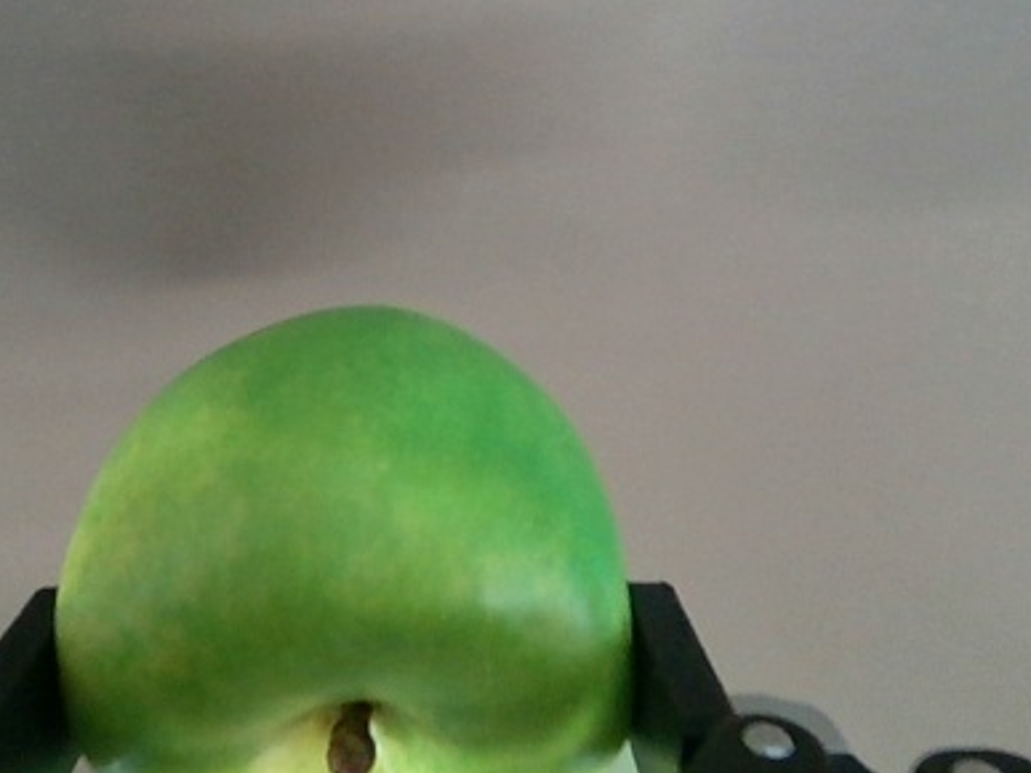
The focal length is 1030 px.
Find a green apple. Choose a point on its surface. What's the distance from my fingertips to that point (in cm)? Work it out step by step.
Where the fingertips would meet: pixel (356, 614), depth ≈ 16.4 cm
Green apple: pixel (344, 609), depth ≈ 11.7 cm
Ahead = object depth - fingertip depth = 11.7 - 16.4 = -4.7 cm
Right of the fingertips ≈ 0.2 cm
Down from the fingertips ≈ -1.8 cm
Straight-line distance = √(ahead² + right² + down²) = √((-4.7)² + 0.2² + (-1.8)²) = 5.0 cm
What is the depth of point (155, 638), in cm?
11.9
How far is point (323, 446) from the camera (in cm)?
12.4
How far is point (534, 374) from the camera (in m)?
0.371
